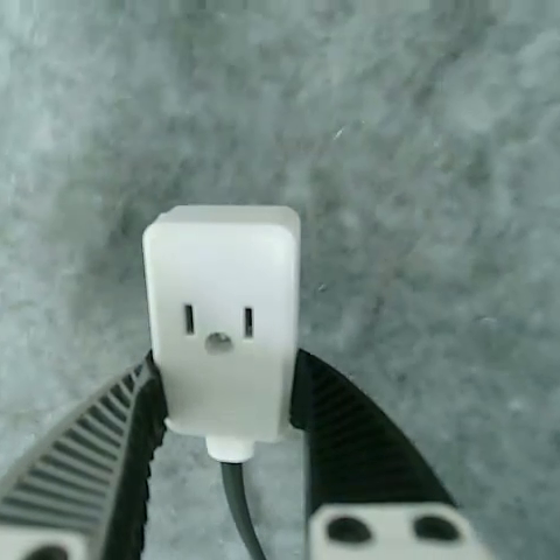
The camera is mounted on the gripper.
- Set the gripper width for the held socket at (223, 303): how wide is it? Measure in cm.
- 3.2 cm.
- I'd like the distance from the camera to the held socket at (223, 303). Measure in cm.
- 11.0 cm.
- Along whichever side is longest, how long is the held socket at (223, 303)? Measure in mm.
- 54 mm.
